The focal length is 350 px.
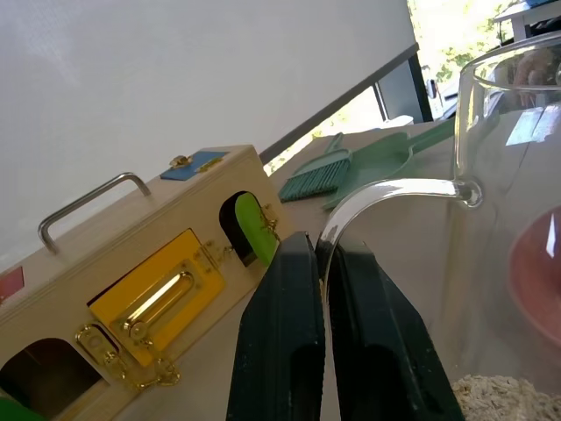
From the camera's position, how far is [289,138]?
871 millimetres

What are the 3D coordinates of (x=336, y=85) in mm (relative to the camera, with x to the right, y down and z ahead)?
(156, -361, 981)

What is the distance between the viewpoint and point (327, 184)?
0.48 m

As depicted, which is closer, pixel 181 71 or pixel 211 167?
pixel 211 167

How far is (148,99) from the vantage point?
0.64 m

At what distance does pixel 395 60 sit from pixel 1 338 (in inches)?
49.74

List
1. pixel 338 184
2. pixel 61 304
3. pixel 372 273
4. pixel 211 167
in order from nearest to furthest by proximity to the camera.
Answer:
1. pixel 372 273
2. pixel 61 304
3. pixel 211 167
4. pixel 338 184

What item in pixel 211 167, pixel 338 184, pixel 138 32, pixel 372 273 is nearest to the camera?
pixel 372 273

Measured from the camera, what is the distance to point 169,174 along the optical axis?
14.57 inches

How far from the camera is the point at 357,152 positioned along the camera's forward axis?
0.53 meters

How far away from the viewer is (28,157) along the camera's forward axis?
0.53m

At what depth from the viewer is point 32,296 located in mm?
243

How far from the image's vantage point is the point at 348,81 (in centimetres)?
101.5

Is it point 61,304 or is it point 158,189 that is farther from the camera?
point 158,189

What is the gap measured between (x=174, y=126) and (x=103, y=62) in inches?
6.24

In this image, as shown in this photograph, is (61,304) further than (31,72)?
No

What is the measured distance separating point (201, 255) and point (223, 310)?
6.4cm

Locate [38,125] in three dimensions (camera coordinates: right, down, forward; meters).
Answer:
(-0.380, -0.135, 0.533)

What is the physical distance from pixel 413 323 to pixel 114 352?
0.28 m

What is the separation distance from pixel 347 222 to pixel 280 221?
0.29 m

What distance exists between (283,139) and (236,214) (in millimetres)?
547

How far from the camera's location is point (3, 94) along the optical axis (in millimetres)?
503

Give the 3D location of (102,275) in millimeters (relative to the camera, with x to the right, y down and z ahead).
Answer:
(-140, 50, 271)
